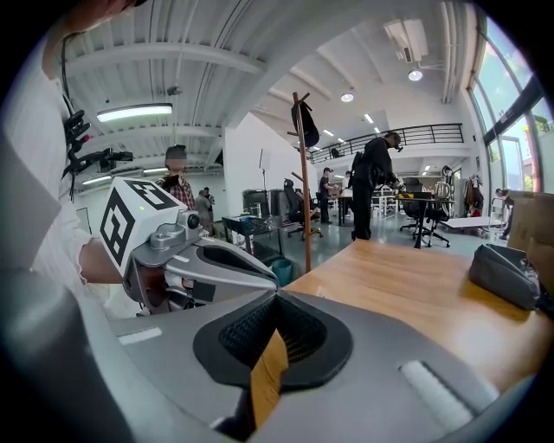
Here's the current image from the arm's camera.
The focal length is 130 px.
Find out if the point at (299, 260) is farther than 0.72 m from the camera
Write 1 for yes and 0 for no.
1
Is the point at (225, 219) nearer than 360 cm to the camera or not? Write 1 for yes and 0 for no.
1
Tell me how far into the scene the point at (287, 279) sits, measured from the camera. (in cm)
143.7 cm
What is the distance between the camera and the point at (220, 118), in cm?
217.0 cm
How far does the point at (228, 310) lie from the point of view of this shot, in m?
0.068 m
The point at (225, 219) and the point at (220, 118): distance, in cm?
219.5 cm
